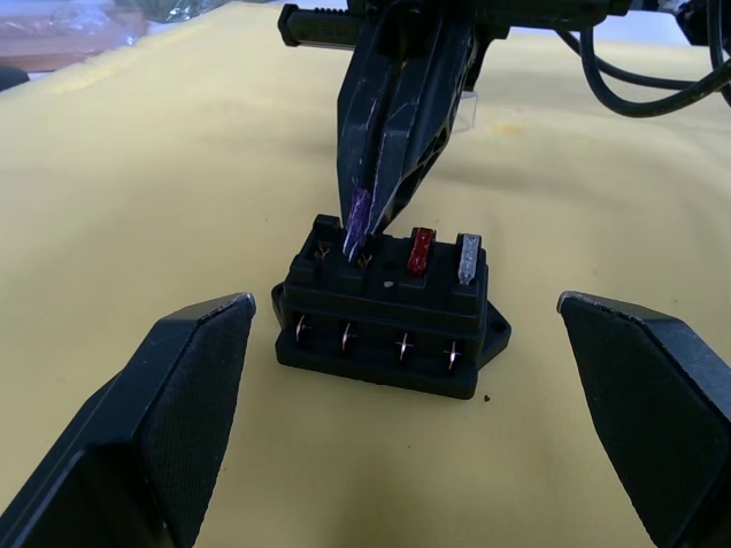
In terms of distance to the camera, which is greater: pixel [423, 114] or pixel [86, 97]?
Pixel [86, 97].
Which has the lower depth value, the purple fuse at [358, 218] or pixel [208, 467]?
Pixel [208, 467].
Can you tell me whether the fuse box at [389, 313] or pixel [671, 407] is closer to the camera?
Pixel [671, 407].
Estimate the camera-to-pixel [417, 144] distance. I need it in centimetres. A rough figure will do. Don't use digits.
Twelve centimetres.
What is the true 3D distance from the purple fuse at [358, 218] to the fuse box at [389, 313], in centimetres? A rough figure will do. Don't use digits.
Three centimetres.
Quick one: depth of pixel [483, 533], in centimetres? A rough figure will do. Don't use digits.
Eleven centimetres.
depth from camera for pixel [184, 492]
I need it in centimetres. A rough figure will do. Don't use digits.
Seven centimetres.
